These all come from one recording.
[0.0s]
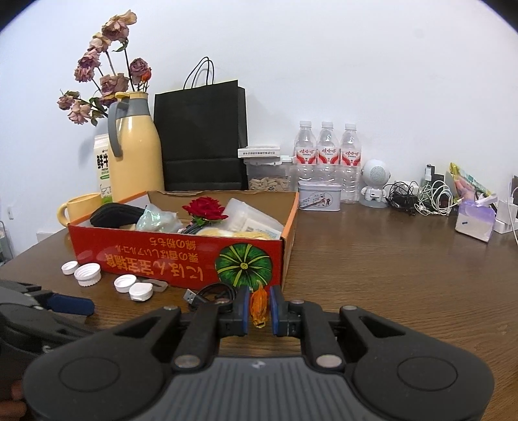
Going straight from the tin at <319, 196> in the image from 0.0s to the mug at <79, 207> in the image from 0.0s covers 22.3 inches.
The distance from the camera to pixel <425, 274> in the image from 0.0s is 10.9 inches.
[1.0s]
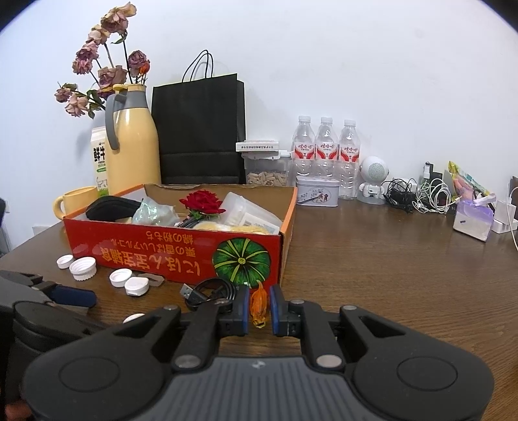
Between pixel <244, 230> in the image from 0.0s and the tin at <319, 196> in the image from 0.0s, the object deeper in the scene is the tin at <319, 196> in the image from 0.0s.
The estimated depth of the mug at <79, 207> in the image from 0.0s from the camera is 17.0 inches.
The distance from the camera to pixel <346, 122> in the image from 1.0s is 22.8 inches.
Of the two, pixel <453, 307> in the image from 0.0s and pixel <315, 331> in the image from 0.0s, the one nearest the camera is pixel <315, 331> in the image from 0.0s.
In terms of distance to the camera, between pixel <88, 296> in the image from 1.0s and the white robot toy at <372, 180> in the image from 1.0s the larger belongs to the white robot toy at <372, 180> in the image from 1.0s.
